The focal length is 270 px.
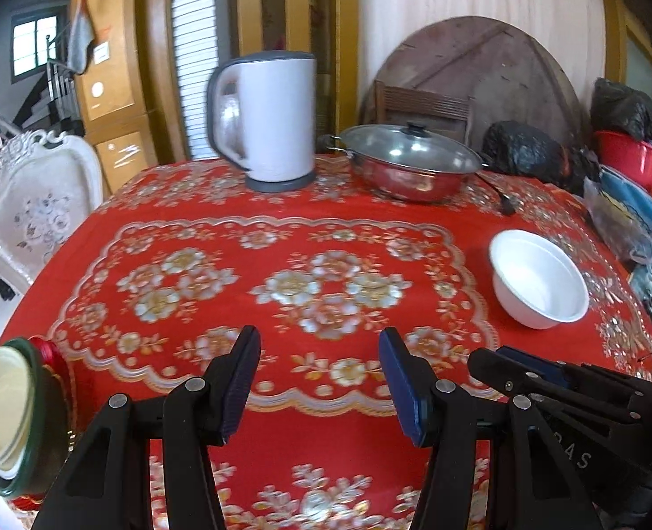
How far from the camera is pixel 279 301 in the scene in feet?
0.940

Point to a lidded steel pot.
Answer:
[410,164]

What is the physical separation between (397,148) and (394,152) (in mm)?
12

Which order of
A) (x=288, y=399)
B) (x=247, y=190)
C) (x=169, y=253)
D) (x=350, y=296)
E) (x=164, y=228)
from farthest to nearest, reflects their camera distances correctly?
(x=247, y=190) → (x=164, y=228) → (x=169, y=253) → (x=350, y=296) → (x=288, y=399)

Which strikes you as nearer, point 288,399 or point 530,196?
point 288,399

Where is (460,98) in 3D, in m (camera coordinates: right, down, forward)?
(0.500, -0.613, 0.791)

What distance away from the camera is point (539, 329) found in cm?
25.2

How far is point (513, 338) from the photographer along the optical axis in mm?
247

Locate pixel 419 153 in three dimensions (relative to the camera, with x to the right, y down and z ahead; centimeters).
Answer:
(19.7, -23.3, 51.7)

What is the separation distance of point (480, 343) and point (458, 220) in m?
0.238

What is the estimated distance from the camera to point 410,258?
34.3cm

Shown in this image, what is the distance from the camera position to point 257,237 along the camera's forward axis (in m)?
0.370

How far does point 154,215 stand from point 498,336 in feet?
1.828

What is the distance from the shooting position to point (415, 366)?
8.8 centimetres

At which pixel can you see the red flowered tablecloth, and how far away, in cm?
[313, 261], 33.5 cm

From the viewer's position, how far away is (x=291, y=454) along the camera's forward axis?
173 millimetres

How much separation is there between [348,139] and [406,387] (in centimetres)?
48.3

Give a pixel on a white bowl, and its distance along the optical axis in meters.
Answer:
(538,279), 0.297 meters

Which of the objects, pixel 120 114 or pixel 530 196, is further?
pixel 120 114

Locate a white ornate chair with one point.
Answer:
(33, 212)

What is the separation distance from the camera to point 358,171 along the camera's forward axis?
0.462 meters

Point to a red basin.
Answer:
[633,159]

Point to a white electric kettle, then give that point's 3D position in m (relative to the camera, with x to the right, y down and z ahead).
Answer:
[268, 119], at (-0.090, -0.233, 0.388)
